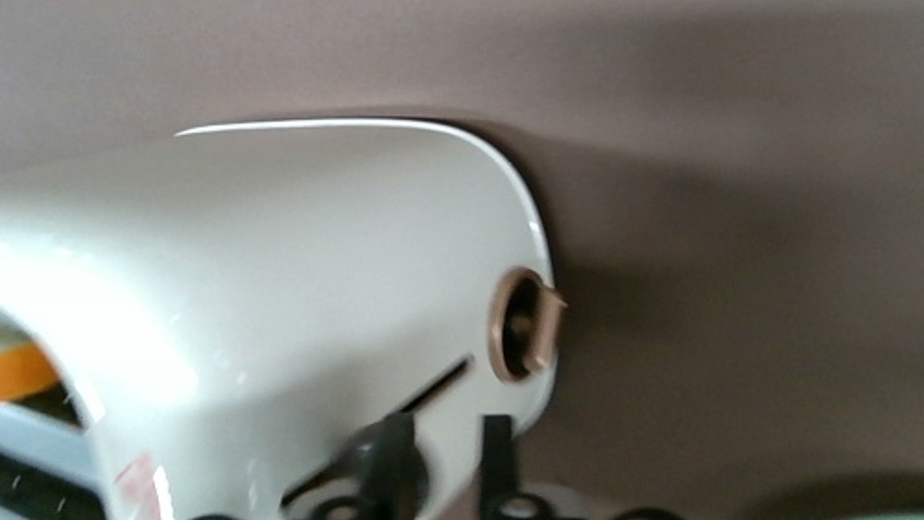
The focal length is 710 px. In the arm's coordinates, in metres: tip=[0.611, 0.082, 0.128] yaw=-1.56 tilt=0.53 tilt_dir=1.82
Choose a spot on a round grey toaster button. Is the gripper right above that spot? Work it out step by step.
Round grey toaster button: at (524, 325)
Going straight down, the gripper lands at: (645, 259)
Offset right in the picture ≈ -0.026 m
Offset up in the picture ≈ -0.013 m
Picture right, in the arm's axes = (cos(yaw), sin(yaw)) = (cos(-1.56), sin(-1.56)) = (0.011, -1.000)
Picture up, in the arm's axes = (-sin(yaw), cos(yaw)) = (1.000, 0.011)
Move = offset right · picture right + offset up · picture up = -0.026 · (0.011, -1.000) + (-0.013) · (1.000, 0.011) = (-0.013, 0.026) m
Goal = tip + move = (0.611, 0.082) + (-0.013, 0.026) = (0.598, 0.108) m
Distance to move = √((-0.013)² + 0.026²) = 0.029 m
Lined up (within 0.02 m)? 0.029 ≥ 0.02, so no
